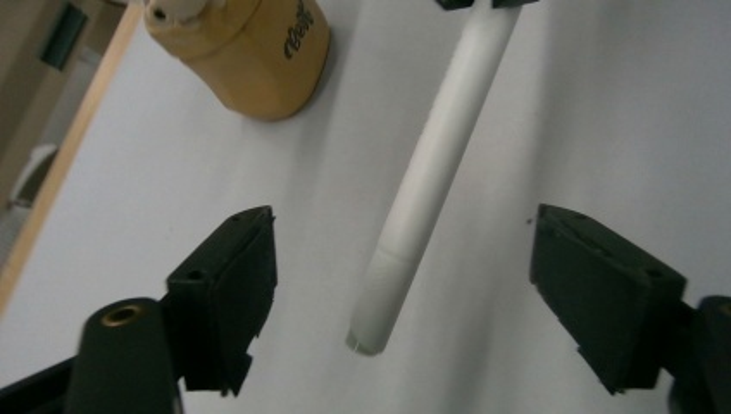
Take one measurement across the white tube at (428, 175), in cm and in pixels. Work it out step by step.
True size ≈ 1.2 cm
Endpoints: (409, 168), (450, 185)
Size in pixels = √((450 - 409)² + (185 - 168)²) = 44 px
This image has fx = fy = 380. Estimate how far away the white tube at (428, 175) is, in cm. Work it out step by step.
Distance = focal length × true size / size in pixels = 380 × 1.2 / 44 = 10.4 cm
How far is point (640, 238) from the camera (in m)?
0.132
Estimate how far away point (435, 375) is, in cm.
14.7
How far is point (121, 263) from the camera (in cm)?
26.1
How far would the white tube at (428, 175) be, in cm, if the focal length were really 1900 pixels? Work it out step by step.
Distance = focal length × true size / size in pixels = 1900 × 1.2 / 44 = 51.8 cm
